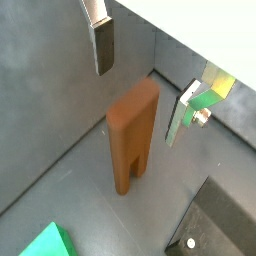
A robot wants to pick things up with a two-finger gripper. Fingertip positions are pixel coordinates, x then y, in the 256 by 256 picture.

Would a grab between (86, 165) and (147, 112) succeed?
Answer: No

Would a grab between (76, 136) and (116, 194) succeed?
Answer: No

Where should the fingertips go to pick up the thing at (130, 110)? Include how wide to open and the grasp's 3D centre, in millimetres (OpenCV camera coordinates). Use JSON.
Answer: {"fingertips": [[108, 157], [160, 104]], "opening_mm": 84, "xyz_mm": [13, 0, 181]}

